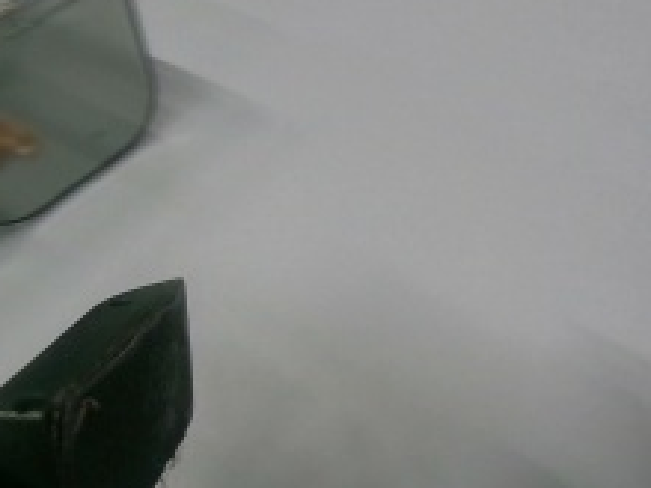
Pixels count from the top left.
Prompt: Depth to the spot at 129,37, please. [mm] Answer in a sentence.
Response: It's 172 mm away.

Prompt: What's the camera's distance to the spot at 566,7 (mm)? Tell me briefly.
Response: Maybe 233 mm.

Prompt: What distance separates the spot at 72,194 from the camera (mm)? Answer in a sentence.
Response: It's roughly 177 mm from the lens.

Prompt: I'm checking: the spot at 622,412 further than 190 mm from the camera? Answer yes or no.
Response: No

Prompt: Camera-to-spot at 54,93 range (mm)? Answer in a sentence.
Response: That's 161 mm.

